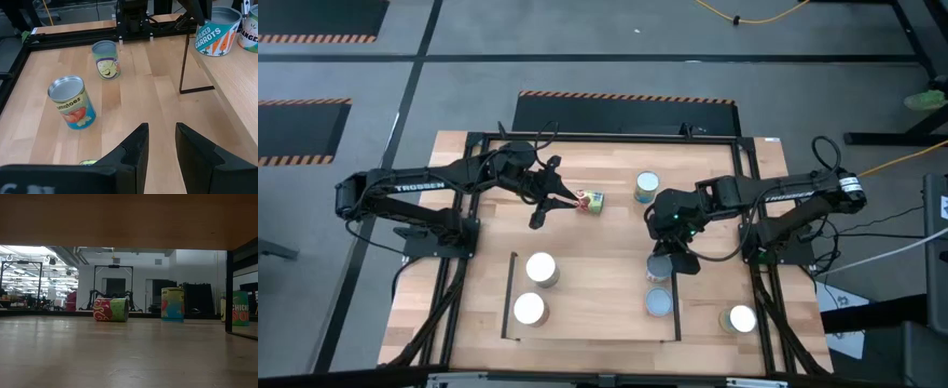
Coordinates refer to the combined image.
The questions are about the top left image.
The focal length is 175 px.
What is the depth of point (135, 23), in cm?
58.6
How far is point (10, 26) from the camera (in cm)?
258.7
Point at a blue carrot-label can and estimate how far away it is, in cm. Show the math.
Location: (216, 37)
Opposite edges: (203, 25), (234, 37)
Apparent size = sqrt((234 - 203)^2 + (37 - 25)^2) = 33 px
True size ≈ 5.4 cm
Depth = focal length * true size / apparent size = 175 * 5.4 / 33 = 28.6 cm
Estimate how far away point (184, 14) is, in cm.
61.2
